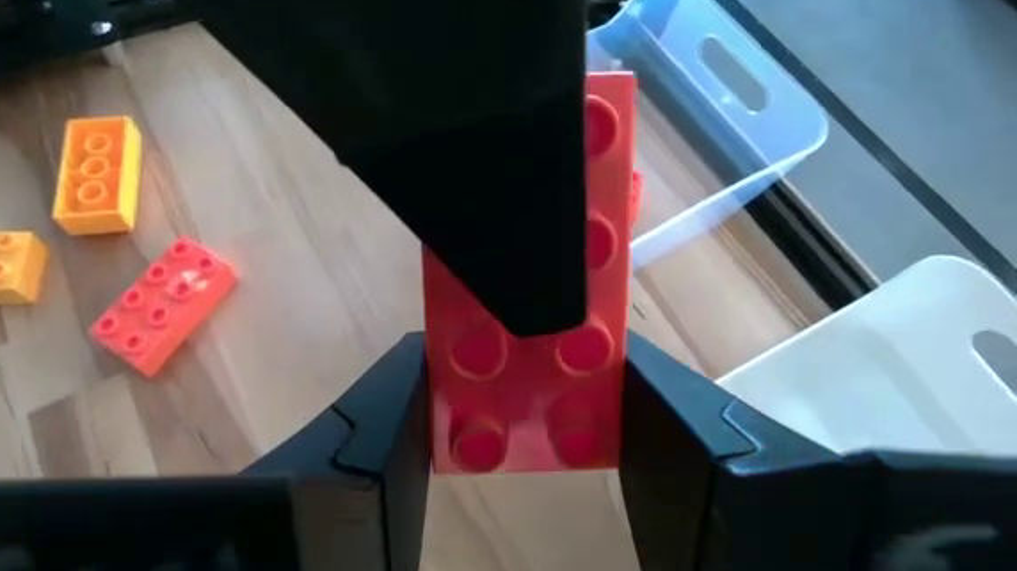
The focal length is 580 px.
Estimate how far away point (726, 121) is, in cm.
40.4
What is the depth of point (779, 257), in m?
0.368
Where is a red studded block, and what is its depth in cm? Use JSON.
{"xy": [525, 390], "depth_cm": 9.0}
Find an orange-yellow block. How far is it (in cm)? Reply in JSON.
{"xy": [98, 182], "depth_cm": 30.8}
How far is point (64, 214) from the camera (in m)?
0.297
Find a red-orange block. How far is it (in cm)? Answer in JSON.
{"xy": [160, 308], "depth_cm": 28.1}
